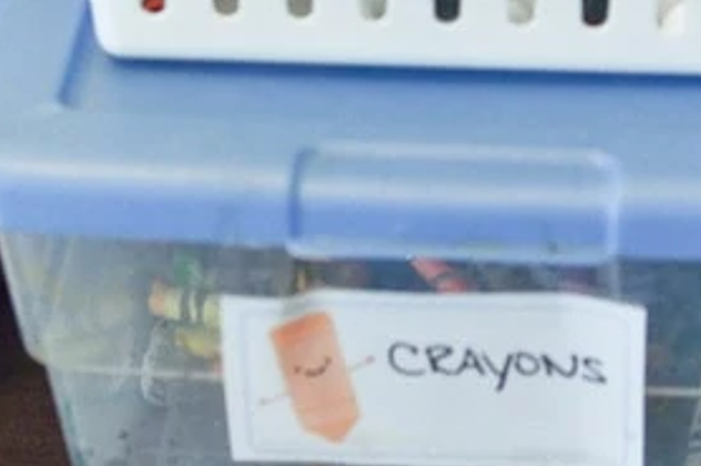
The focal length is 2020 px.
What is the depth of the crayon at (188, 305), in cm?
60.8
